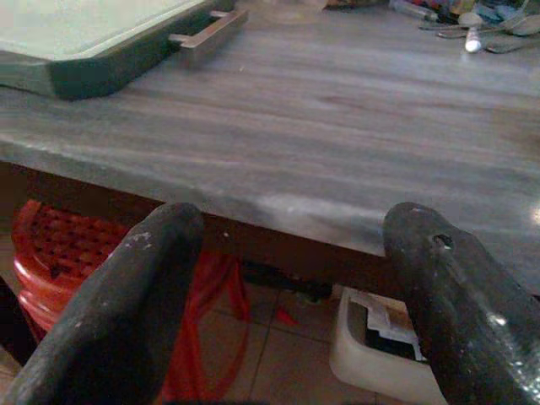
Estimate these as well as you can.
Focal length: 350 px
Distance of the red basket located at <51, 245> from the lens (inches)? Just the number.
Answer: 15.8
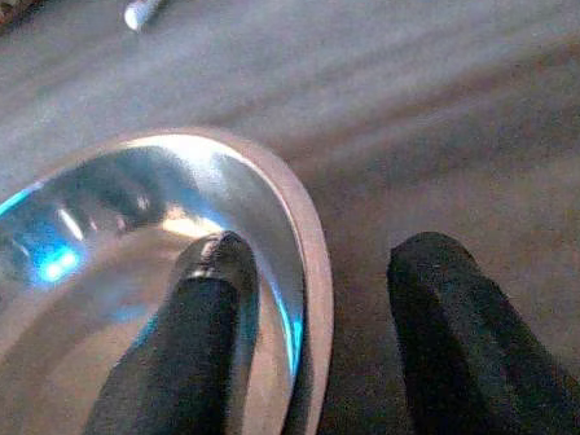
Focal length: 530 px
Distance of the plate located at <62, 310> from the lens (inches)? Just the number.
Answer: 6.7
